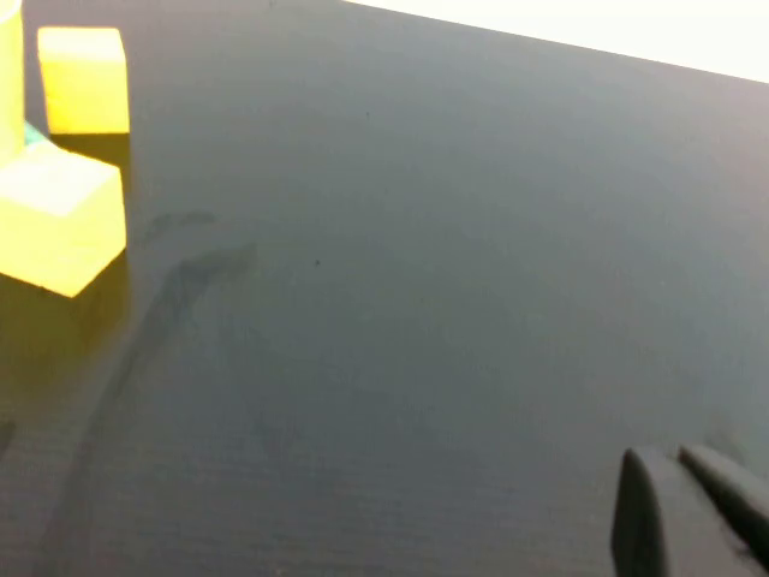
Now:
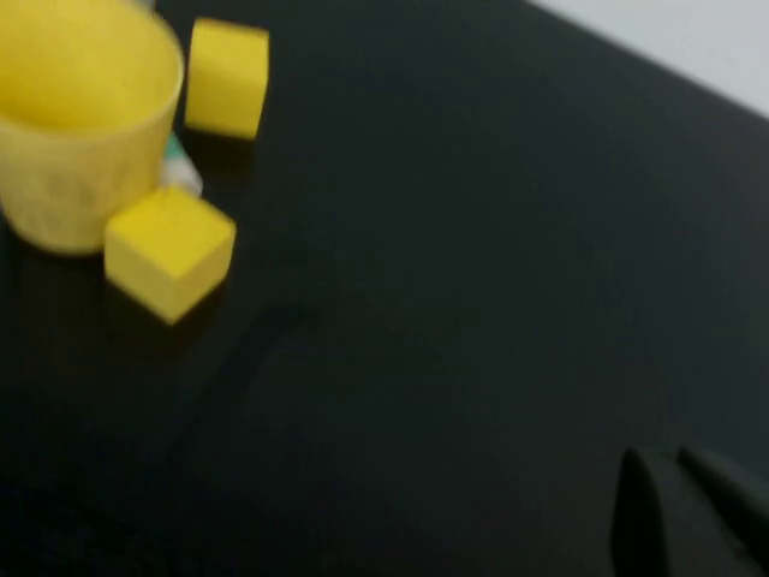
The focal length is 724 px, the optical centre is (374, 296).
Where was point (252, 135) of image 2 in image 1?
[125, 128]
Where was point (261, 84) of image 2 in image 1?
[121, 65]
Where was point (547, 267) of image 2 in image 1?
[467, 183]
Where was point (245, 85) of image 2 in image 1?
[105, 68]
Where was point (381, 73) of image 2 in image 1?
[249, 72]
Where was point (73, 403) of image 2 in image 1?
out of view
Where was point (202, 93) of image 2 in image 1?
[61, 89]
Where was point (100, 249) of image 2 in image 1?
out of view
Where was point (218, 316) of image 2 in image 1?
[126, 272]
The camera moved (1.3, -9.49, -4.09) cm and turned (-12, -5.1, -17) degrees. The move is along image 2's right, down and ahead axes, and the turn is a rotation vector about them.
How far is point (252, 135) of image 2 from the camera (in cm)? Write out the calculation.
Same point in image 1: (125, 128)
Lens distortion: small
Corrected for the turn = (125, 128) rotated by (12, 5.1, 17) degrees = (263, -96)
Shift in y = -96 - 135 = -231 px
Pixels from centre = -96 - 296 = -392 px
Depth = (focal length * move down - pixels from centre * move ahead) / shift = (724 * (-9.49) - (-392) * (-4.09)) / (-231) = (-6870.76 - 1603.28) / (-231) = -8474.04 / (-231) = 36.7 cm
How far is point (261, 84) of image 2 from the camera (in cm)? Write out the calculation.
Same point in image 1: (121, 65)
Lens distortion: small
Corrected for the turn = (121, 65) rotated by (12, 5.1, 17) degrees = (276, -169)
Shift in y = -169 - 84 = -253 px
Pixels from centre = -169 - 296 = -465 px
Depth = (focal length * move down - pixels from centre * move ahead) / shift = (724 * (-9.49) - (-465) * (-4.09)) / (-253) = (-6870.76 - 1901.85) / (-253) = -8772.61 / (-253) = 34.7 cm
